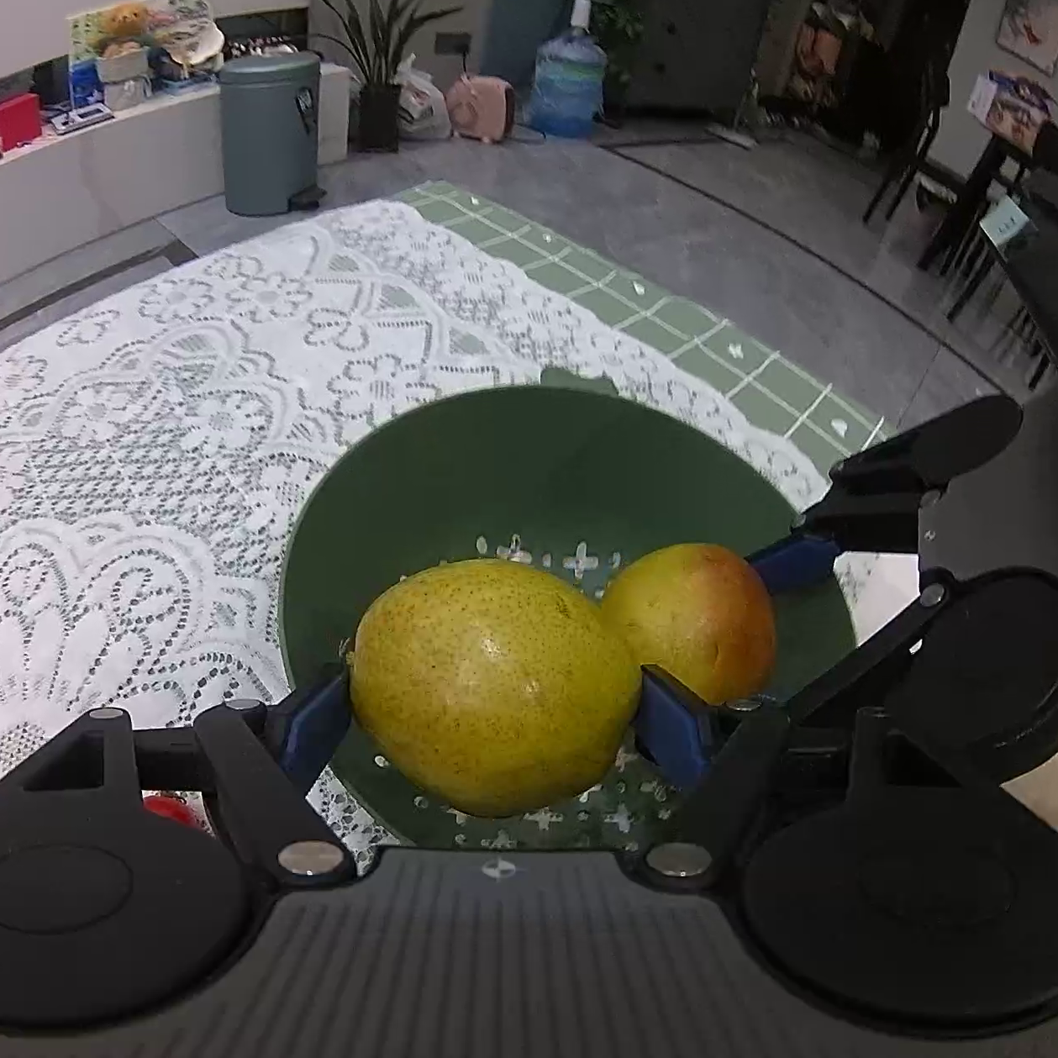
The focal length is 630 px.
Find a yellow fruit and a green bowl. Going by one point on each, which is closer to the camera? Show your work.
Yellow fruit: pixel (492, 684), depth ≈ 11.9 cm
Green bowl: pixel (571, 483), depth ≈ 27.9 cm
Comparison: 11.9 < 27.9
Closer: yellow fruit
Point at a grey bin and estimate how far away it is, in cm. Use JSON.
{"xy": [267, 96], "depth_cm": 111.5}
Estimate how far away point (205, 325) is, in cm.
38.6
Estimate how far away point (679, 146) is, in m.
2.280
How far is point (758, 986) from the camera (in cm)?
4.1
